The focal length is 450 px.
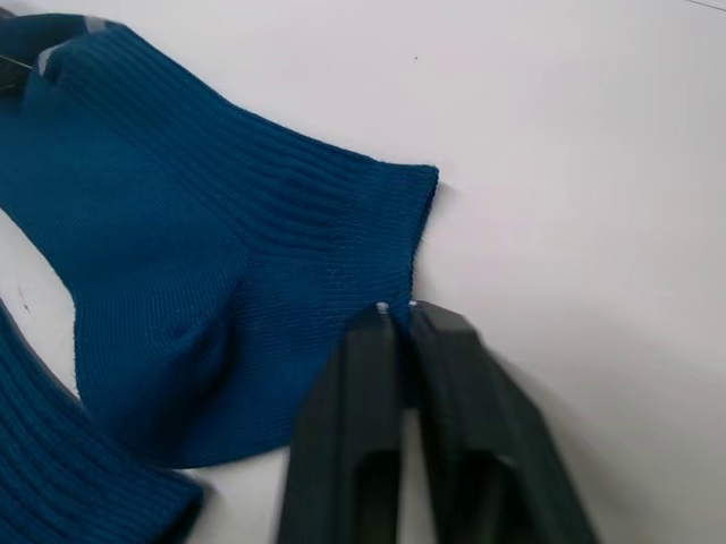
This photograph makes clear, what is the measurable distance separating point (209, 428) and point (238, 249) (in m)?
0.045

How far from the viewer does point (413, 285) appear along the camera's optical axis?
0.109 meters

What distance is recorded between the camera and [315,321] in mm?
106

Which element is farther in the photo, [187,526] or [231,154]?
[231,154]

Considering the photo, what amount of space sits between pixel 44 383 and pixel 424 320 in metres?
0.094

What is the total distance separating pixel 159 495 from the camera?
0.090 meters

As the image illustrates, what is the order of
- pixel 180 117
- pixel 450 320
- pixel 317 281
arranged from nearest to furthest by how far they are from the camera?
pixel 450 320 < pixel 317 281 < pixel 180 117

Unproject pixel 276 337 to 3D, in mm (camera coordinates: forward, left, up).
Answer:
(105, 21, -16)

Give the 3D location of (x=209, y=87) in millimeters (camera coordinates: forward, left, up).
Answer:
(147, 51, 61)

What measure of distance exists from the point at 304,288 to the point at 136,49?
0.376 feet

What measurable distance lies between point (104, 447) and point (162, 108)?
0.105 metres

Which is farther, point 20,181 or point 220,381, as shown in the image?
point 20,181

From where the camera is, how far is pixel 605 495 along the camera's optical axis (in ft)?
0.295

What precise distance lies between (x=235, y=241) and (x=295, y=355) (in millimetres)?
37

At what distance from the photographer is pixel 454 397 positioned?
0.066 m

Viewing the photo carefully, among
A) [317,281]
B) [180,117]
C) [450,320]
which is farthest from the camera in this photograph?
[180,117]

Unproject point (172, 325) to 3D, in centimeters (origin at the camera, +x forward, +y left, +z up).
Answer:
(10.3, 4.4, -1.3)

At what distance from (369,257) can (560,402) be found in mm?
55

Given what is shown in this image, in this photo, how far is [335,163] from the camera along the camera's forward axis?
0.122 m

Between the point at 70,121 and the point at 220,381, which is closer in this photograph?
the point at 220,381

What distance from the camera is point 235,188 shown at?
12.5cm

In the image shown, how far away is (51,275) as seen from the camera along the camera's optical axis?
0.133 meters

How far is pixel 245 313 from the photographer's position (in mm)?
108
